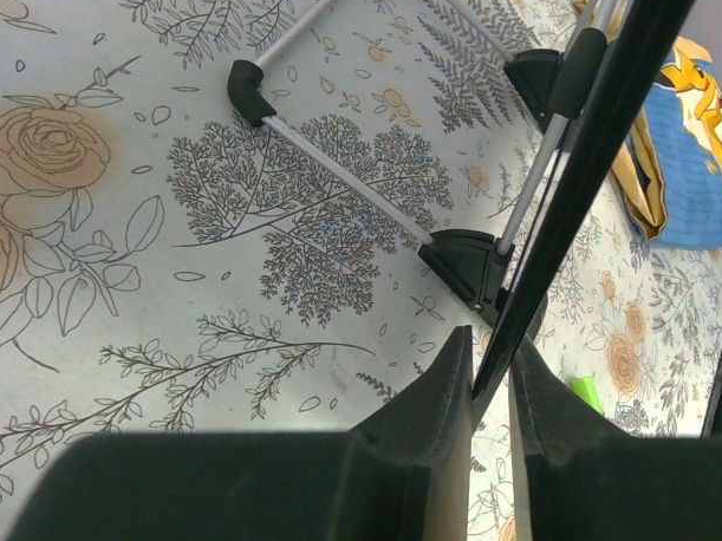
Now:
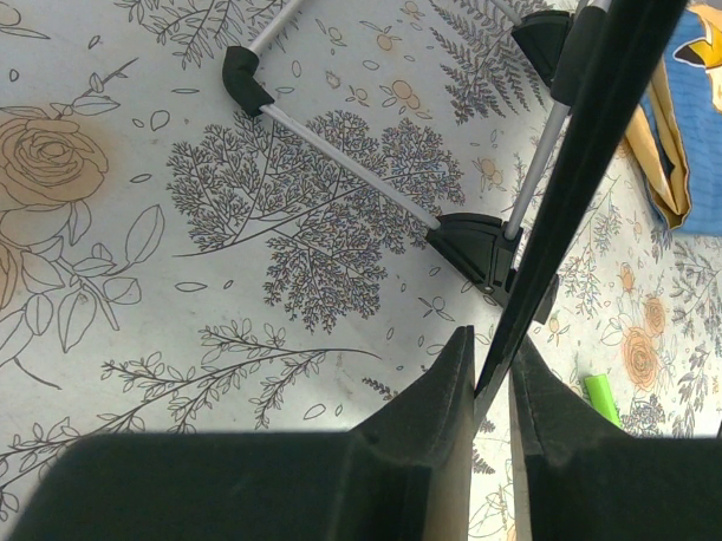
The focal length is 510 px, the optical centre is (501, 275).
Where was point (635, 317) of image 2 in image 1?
[617, 323]
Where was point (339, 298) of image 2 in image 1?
[334, 293]
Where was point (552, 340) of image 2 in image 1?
[539, 343]
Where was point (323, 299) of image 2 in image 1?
[318, 294]
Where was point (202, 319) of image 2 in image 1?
[200, 308]
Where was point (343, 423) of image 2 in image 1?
[338, 419]
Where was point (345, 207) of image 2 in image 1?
[339, 206]
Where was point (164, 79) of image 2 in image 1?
[166, 77]
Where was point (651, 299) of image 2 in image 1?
[632, 307]
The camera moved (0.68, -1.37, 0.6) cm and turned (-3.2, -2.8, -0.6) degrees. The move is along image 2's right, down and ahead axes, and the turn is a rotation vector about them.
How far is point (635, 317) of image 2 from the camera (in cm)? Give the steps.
Match in image 1: (617, 323)
Lens distortion: small
Corrected for the turn = (617, 323) rotated by (3.2, 2.8, 0.6) degrees = (643, 296)
Disparity in y = 296 − 317 = -21 px
Pixels from centre = 296 − 275 = 21 px
Depth = (focal length × move down − pixels from centre × move ahead) / disparity = (510 × (-1.37) − 21 × 0.6) / (-21) = (-698.7 − 12.6) / (-21) = -711.3 / (-21) = 33.9 cm
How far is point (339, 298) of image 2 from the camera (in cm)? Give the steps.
Match in image 1: (334, 293)
Lens distortion: small
Corrected for the turn = (334, 293) rotated by (3.2, 2.8, 0.6) degrees = (361, 263)
Disparity in y = 263 − 298 = -35 px
Pixels from centre = 263 − 275 = -12 px
Depth = (focal length × move down − pixels from centre × move ahead) / disparity = (510 × (-1.37) − (-12) × 0.6) / (-35) = (-698.7 − (-7.2)) / (-35) = -691.5 / (-35) = 19.8 cm
